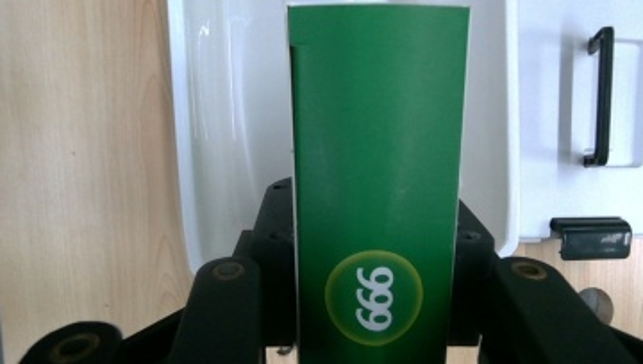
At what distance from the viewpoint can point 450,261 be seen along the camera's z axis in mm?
71

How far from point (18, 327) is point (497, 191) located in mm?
362

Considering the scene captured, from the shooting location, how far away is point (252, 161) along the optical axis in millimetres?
317

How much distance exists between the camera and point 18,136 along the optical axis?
0.295 meters

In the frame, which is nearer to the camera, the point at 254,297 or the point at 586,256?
the point at 254,297

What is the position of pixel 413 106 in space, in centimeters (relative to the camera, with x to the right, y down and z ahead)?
(1.5, -1.3, 6.5)

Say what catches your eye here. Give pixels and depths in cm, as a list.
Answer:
- black handle (601, 97): 30.1 cm

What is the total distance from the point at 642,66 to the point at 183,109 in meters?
0.382

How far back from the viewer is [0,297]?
298 millimetres

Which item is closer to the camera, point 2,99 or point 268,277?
point 268,277

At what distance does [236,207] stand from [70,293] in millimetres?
146

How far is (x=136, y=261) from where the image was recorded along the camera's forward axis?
30.9cm

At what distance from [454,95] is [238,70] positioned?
10.74 inches

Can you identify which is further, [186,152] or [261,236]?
[186,152]

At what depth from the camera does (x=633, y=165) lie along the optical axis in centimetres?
33.6

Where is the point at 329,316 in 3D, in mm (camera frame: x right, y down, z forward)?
(2, 26, 73)

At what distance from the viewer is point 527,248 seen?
35.5 cm

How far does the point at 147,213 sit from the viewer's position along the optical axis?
1.014 feet
